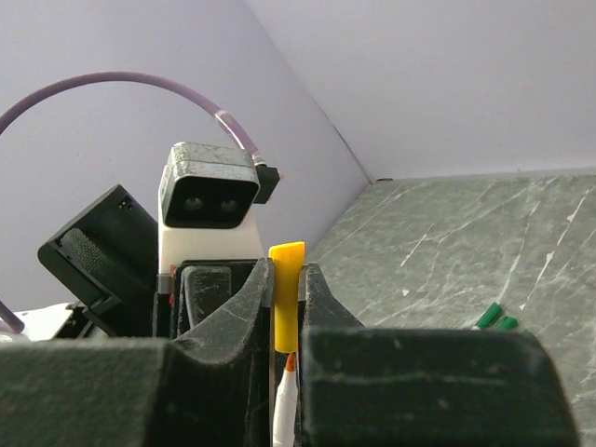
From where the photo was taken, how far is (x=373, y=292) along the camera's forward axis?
0.673 metres

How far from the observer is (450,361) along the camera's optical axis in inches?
1.29

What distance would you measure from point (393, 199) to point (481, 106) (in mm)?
278

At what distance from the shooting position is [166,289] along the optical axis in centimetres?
20.4

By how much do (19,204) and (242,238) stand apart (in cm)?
60.3

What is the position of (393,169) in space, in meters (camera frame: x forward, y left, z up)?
(0.934, -0.222, 0.127)

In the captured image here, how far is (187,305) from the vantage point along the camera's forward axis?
190 mm

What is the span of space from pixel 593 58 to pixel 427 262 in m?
0.352

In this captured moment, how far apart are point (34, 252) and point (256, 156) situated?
24.01 inches

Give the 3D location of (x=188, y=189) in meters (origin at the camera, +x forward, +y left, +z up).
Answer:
(0.191, 0.051, 0.016)

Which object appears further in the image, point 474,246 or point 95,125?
point 95,125

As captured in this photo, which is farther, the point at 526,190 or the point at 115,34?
the point at 115,34

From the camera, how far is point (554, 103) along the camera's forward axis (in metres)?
0.563

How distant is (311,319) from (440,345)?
57 millimetres

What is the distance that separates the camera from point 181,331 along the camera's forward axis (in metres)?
0.196

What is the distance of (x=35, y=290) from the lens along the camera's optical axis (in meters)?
0.677

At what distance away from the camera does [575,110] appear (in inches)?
21.71

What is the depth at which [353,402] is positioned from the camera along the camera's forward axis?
0.102ft

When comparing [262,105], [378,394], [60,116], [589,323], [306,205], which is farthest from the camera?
[306,205]

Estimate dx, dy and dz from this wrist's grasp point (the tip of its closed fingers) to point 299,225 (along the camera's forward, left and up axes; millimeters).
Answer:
(781, -5, 13)

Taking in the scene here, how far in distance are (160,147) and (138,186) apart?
0.085 m

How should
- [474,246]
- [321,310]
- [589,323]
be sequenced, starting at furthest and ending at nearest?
[474,246]
[589,323]
[321,310]

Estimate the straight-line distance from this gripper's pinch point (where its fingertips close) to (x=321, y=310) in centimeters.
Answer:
5.5

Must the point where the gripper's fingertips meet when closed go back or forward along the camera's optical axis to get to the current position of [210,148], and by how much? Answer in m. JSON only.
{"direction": "forward", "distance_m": 0.050}

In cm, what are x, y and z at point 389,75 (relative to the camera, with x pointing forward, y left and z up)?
(73.5, -16.9, 27.1)

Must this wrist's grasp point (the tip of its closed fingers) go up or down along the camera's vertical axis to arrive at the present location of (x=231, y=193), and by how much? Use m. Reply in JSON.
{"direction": "up", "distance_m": 0.033}

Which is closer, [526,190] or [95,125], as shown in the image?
[526,190]
